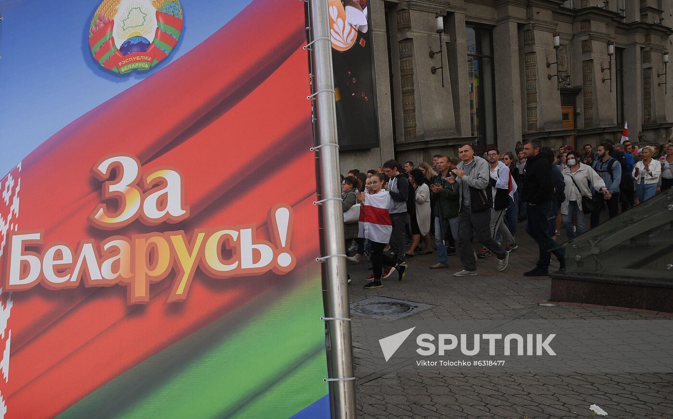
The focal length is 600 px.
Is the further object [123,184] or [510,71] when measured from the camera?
[510,71]

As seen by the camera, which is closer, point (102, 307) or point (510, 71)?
point (102, 307)

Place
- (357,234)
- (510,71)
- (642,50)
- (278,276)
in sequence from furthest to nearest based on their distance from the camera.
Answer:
(642,50)
(510,71)
(357,234)
(278,276)

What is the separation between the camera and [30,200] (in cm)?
229

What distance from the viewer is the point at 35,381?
7.33 feet

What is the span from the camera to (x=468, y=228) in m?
8.66

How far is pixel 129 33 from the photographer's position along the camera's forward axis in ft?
7.35

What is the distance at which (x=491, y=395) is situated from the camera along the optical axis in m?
4.44

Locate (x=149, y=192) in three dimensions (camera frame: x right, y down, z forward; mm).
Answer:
(-674, -61, 2168)

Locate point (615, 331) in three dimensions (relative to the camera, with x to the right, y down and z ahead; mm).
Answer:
(2710, 1181, 5832)

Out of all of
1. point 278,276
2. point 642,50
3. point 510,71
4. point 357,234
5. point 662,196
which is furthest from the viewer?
point 642,50

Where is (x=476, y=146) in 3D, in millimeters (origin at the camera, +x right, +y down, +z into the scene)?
(4186, -1888, 18000)

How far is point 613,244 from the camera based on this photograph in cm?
671

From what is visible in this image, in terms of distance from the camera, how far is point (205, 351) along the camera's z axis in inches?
83.1

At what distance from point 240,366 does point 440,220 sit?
780cm

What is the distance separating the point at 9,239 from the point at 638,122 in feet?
92.2

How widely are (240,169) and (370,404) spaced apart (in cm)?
281

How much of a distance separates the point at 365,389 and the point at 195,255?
2917 millimetres

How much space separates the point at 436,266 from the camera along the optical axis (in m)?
9.79

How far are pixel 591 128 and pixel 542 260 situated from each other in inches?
618

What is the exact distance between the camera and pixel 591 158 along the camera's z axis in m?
15.5

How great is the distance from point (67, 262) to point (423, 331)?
4.51 metres

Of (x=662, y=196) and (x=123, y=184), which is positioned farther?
(x=662, y=196)
